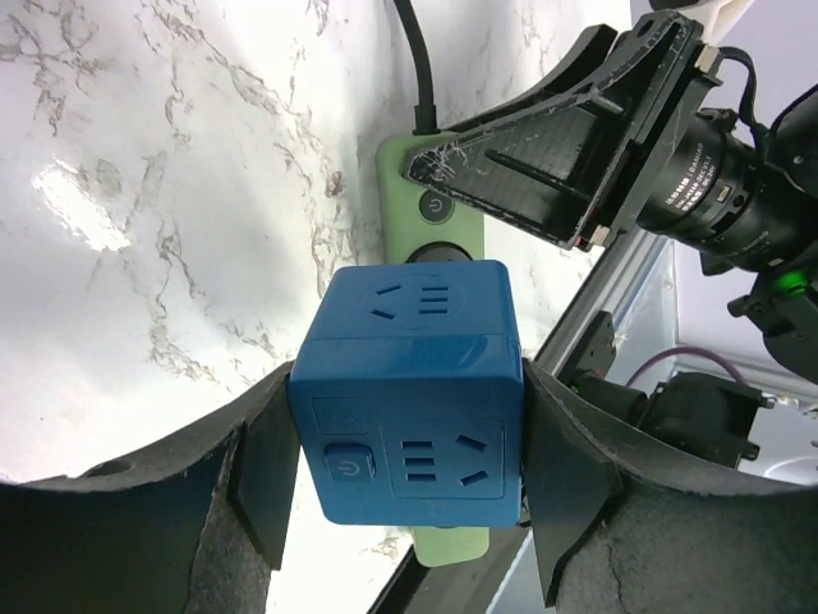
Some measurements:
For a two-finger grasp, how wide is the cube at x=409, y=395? 2.2 inches
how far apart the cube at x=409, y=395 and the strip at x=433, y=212 5.0 inches
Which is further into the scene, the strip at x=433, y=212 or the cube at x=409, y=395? the strip
